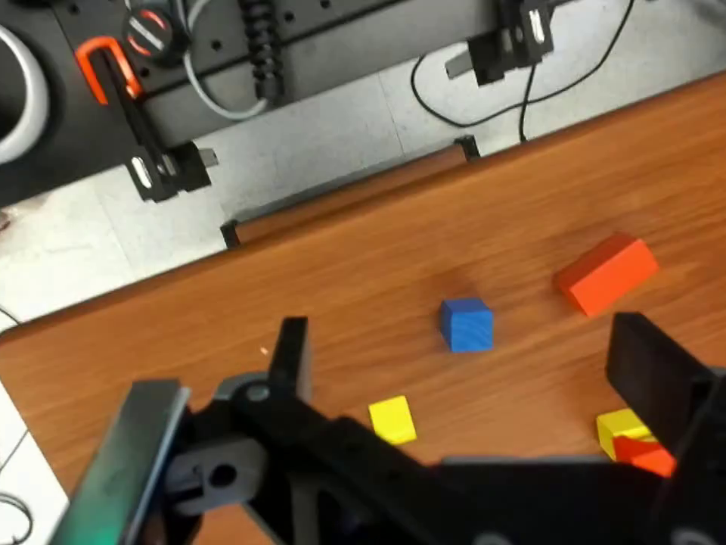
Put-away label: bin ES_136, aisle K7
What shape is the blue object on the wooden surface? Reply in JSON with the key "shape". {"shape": "cube"}
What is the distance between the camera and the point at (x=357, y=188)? 110.0 centimetres.
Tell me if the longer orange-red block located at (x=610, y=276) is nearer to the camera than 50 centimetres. Yes.
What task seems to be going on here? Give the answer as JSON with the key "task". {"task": "picking up or arranging coloured blocks with a gripper"}
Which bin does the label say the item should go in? Bin ES_136
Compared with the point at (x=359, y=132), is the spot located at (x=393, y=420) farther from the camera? No.
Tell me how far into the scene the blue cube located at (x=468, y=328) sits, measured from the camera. 39.9 centimetres.
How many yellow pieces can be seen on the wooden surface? Two yellow pieces
